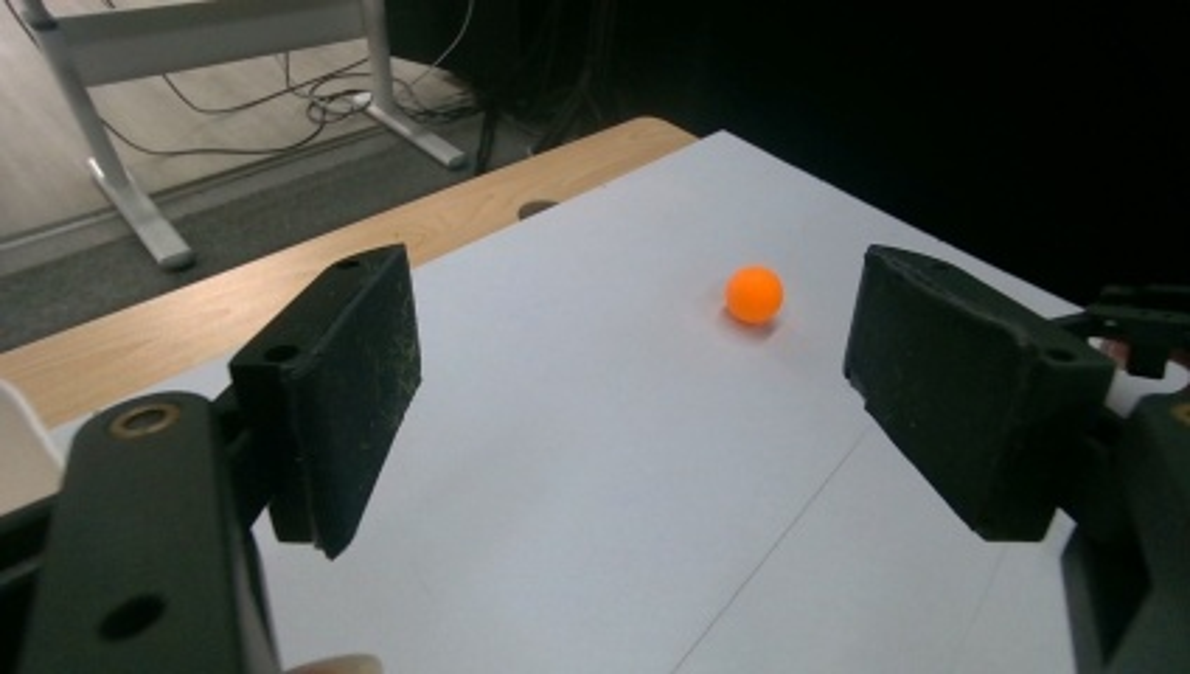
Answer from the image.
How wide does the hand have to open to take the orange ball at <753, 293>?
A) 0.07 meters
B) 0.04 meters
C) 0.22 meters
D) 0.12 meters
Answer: B
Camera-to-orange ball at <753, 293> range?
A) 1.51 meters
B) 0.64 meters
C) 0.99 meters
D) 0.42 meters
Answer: D
